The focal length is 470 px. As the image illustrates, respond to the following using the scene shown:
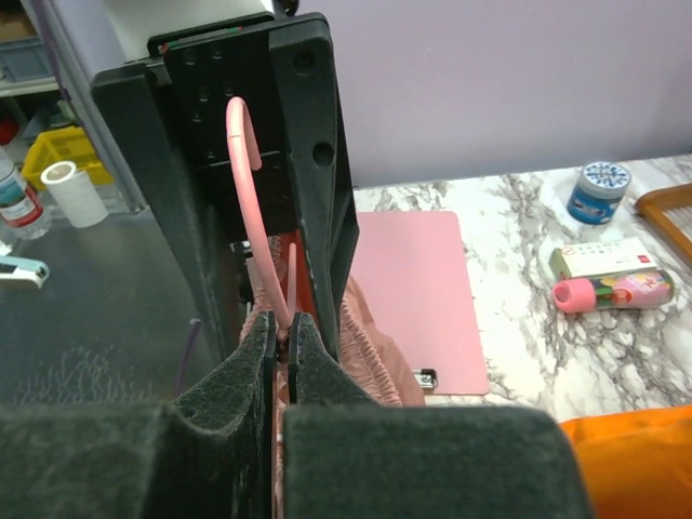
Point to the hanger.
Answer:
(249,195)

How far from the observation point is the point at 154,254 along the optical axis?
28.57 inches

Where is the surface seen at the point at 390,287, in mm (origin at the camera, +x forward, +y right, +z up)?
(668, 62, -39)

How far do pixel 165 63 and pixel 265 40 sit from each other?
0.121ft

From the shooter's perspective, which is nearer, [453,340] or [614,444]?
[614,444]

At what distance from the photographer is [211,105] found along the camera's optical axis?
0.175 metres

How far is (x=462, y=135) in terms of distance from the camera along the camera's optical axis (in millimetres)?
795

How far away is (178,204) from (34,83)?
7.483 feet

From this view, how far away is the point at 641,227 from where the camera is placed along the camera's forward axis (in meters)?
0.719

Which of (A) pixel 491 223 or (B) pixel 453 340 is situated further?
(A) pixel 491 223

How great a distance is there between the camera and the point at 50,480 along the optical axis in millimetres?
29

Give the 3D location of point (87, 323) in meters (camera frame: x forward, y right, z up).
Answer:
(0.642, -0.372, -0.092)

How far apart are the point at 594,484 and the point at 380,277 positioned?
1.436 feet

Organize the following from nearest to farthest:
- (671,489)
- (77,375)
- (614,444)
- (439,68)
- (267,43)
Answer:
1. (267,43)
2. (671,489)
3. (614,444)
4. (77,375)
5. (439,68)

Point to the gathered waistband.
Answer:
[375, 346]

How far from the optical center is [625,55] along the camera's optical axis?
2.387 ft

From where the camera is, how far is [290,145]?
0.169m

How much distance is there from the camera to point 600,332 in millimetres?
609

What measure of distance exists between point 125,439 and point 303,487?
0.042 feet
